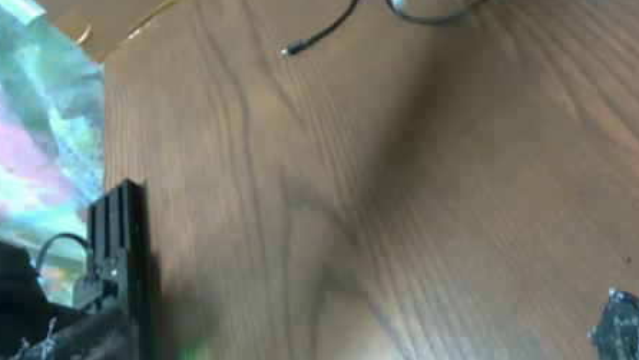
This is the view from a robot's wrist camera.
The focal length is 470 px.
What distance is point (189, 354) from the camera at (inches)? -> 15.3 in
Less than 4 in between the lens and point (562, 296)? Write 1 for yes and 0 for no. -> 0
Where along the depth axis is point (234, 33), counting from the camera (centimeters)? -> 61.4 cm
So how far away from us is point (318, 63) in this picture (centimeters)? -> 49.2 cm
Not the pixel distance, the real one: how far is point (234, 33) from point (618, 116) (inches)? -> 18.4 in
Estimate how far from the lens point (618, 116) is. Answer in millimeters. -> 297 mm
